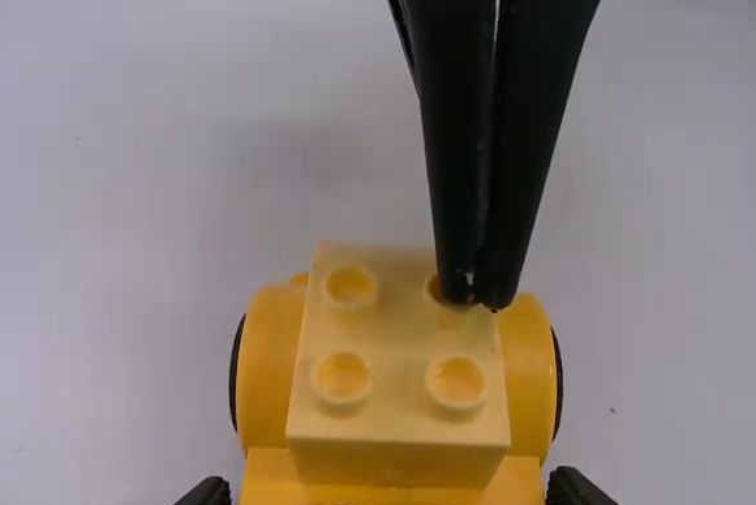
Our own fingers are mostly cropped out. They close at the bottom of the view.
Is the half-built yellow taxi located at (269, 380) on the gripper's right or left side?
Left
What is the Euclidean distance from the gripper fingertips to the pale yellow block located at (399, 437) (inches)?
1.2 inches
